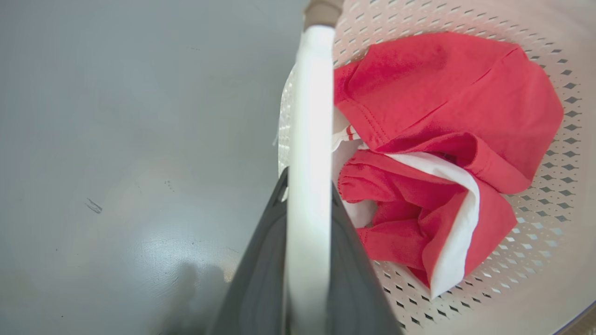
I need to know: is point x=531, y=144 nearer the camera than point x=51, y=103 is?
yep

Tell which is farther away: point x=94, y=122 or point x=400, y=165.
point x=94, y=122

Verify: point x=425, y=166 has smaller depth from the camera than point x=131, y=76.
yep

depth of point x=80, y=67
approx. 0.244 m

